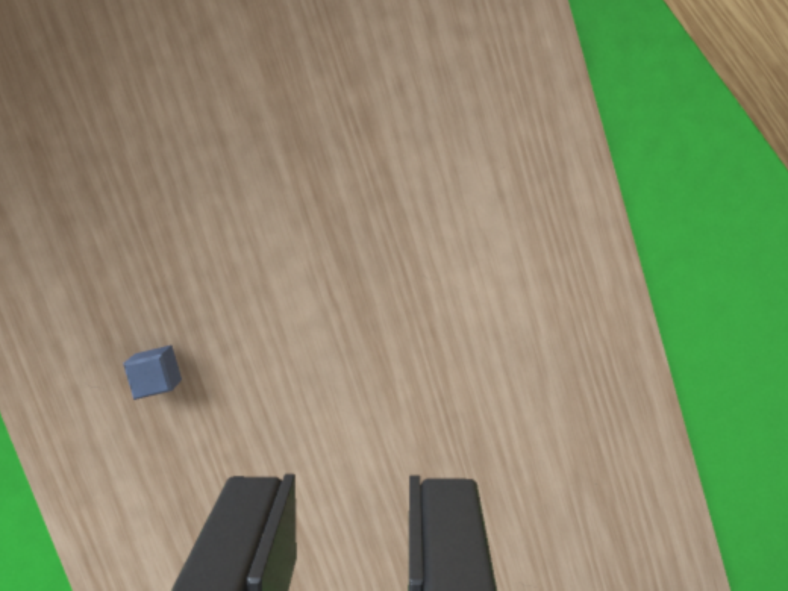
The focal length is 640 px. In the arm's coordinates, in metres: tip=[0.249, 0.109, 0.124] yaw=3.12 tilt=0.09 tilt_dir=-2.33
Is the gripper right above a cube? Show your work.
Cube: pixel (152, 372)
Going straight down, the gripper lands at: (363, 293)
Gap right in the image ≈ -0.102 m
Gap up in the image ≈ -0.035 m
Image right, in the arm's axes = (cos(yaw), sin(yaw)) = (cos(3.12), sin(3.12)) = (-1.000, 0.022)
Image up, in the arm's axes = (-sin(yaw), cos(yaw)) = (-0.022, -1.000)
Move = gap right × image right + gap up × image up = -0.102 × (-1.000, 0.022) + (-0.035) × (-0.022, -1.000) = (0.103, 0.033) m
New position = tip + move = (0.249, 0.109) + (0.103, 0.033) = (0.352, 0.142) m
Distance to move = √(0.103² + 0.033²) = 0.108 m
Lined up (within 0.02 m)? 0.108 ≥ 0.02, so no
